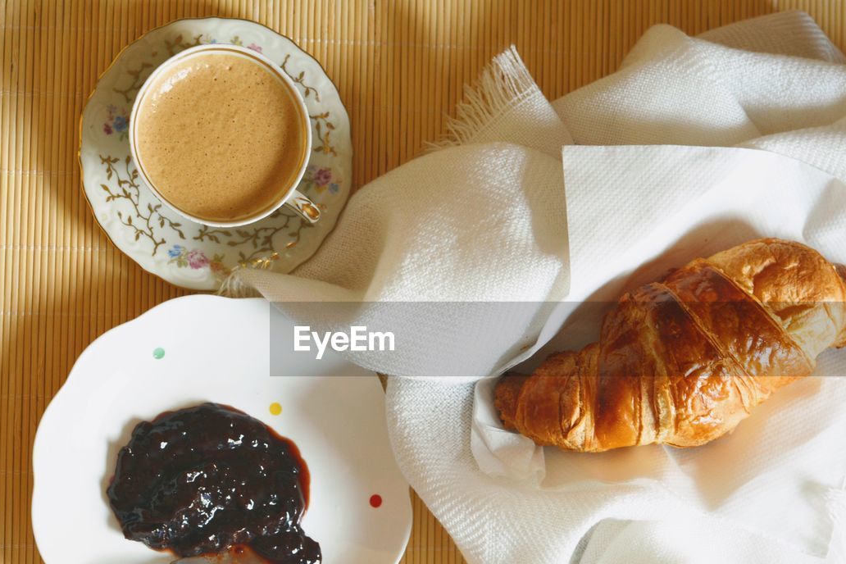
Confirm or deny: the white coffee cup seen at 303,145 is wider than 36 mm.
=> Yes
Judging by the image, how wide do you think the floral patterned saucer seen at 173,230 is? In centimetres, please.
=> Approximately 12.1 cm
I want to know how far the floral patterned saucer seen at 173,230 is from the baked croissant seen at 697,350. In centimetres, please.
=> Approximately 23.2 cm
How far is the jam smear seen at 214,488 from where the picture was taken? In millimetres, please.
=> Approximately 445 mm
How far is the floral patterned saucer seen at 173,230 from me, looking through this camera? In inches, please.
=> Approximately 18.1 in
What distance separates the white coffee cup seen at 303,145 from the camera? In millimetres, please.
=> Approximately 437 mm
